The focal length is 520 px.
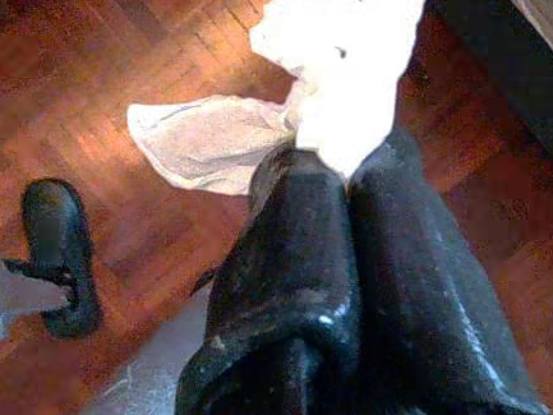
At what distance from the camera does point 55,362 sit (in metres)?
0.682

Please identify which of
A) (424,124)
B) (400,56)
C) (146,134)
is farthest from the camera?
(424,124)

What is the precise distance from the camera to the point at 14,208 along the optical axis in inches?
26.59

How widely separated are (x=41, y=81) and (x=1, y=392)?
1.311ft

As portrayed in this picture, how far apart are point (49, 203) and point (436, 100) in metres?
0.493

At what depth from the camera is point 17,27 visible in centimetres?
65.7

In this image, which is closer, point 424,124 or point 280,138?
point 280,138

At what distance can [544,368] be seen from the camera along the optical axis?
67.1 centimetres

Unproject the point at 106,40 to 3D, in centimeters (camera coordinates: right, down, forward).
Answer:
(-20.7, -20.4, 65.4)

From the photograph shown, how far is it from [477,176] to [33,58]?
1.884 feet

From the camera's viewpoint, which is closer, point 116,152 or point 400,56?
point 400,56

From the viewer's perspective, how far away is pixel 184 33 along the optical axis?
2.129ft

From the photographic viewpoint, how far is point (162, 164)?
11.2 centimetres

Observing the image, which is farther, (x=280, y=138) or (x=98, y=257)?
(x=98, y=257)

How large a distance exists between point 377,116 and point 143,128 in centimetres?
5.0

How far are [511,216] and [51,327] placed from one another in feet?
1.971

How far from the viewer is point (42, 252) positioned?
645 mm

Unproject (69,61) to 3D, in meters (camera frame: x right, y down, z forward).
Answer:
(-0.253, -0.178, 0.659)

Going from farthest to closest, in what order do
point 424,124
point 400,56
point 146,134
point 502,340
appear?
point 424,124 > point 146,134 > point 400,56 > point 502,340

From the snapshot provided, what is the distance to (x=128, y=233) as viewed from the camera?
0.672m

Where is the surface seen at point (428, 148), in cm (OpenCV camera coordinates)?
(19.5, -7.5, 65.0)

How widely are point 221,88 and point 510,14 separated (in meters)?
0.345

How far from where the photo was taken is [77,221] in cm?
65.8
